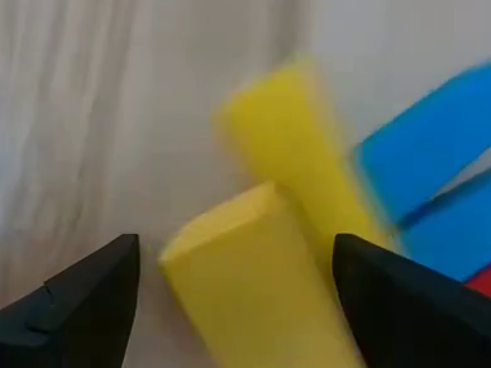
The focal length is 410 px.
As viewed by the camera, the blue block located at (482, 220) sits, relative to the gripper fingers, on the right.
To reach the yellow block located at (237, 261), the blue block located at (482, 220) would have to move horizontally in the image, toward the left.
